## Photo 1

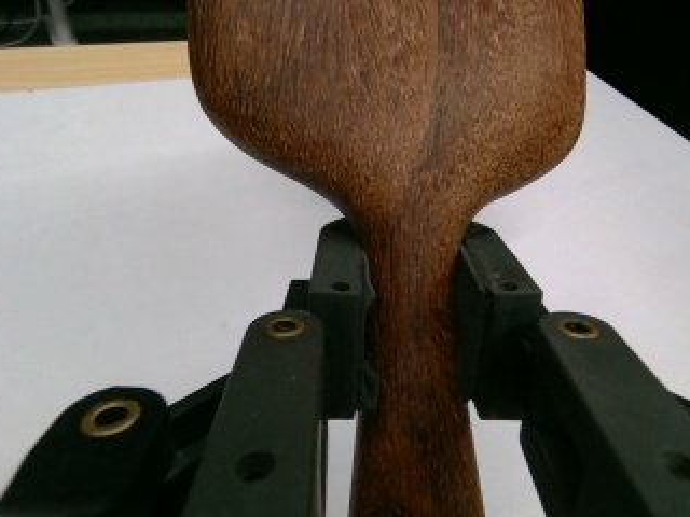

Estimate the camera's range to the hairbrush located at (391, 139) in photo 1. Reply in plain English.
Along the camera's viewing axis, the hairbrush located at (391, 139) in photo 1 is 0.073 m out.

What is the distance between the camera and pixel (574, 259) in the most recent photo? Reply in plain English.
The camera is separated from pixel (574, 259) in the most recent photo by 0.331 m.

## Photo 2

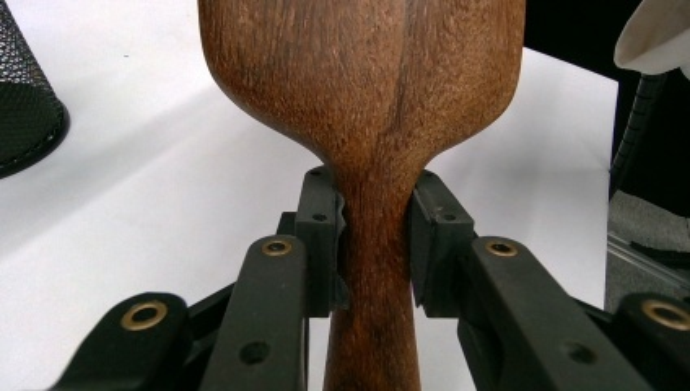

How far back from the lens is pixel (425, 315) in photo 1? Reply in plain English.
The range from the camera to pixel (425, 315) in photo 1 is 0.074 m.

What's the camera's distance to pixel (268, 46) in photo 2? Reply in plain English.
Pixel (268, 46) in photo 2 appears at a camera distance of 0.071 m.

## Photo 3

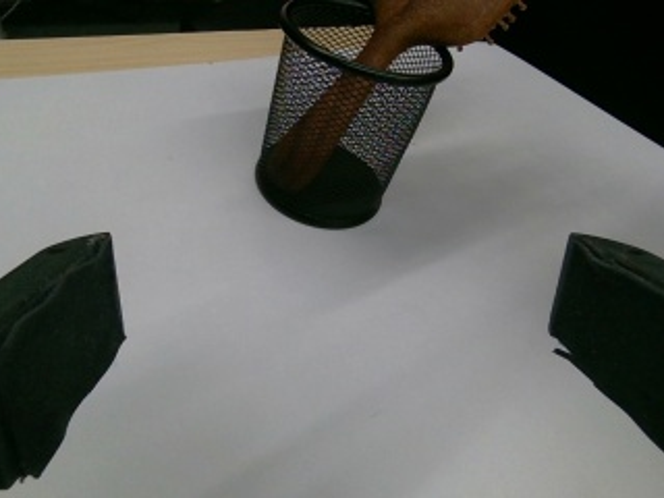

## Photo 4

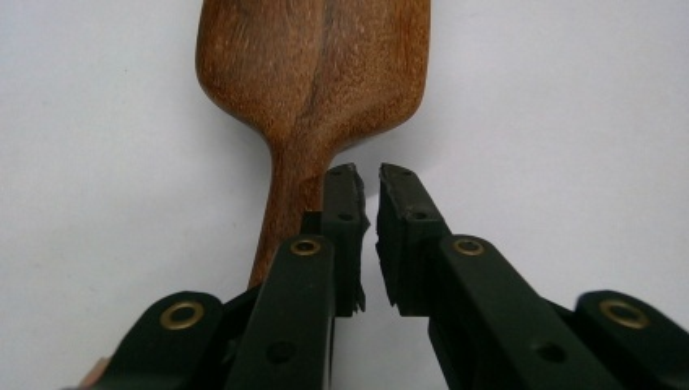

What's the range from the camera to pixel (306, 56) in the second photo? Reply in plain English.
The camera sees pixel (306, 56) in the second photo at a depth of 0.071 m.

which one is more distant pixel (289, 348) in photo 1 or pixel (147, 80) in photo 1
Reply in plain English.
Of the pair pixel (289, 348) in photo 1 and pixel (147, 80) in photo 1, the one farther out is pixel (147, 80) in photo 1.

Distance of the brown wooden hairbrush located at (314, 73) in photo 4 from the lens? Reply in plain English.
The distance from the camera to the brown wooden hairbrush located at (314, 73) in photo 4 comes out to 0.114 m.

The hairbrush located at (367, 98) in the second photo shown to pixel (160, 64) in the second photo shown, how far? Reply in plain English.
Between the hairbrush located at (367, 98) in the second photo shown and pixel (160, 64) in the second photo shown, the distance is 0.247 m.

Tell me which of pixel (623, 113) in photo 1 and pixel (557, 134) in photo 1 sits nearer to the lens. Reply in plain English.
Of the two, pixel (623, 113) in photo 1 and pixel (557, 134) in photo 1, the one nearest the camera is pixel (557, 134) in photo 1.

